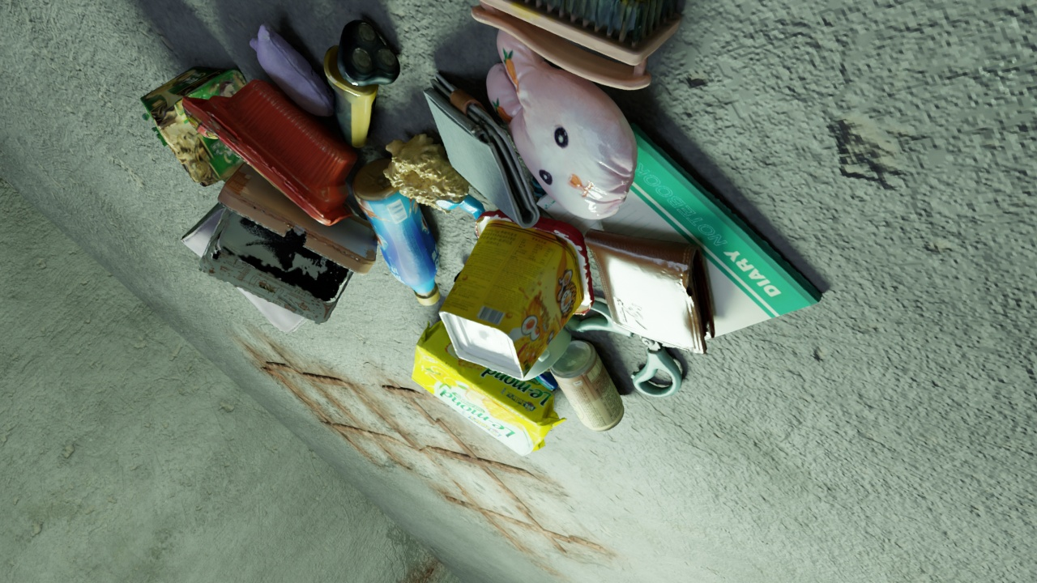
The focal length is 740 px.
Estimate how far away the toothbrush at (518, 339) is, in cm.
94.3
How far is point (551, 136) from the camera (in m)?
0.538
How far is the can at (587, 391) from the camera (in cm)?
89.7
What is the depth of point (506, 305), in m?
0.630
